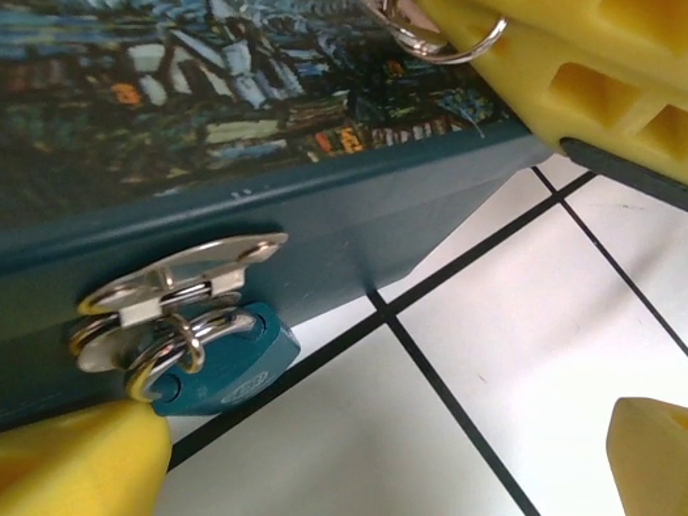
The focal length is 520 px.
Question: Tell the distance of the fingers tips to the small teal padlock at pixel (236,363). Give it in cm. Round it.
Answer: About 3 centimetres

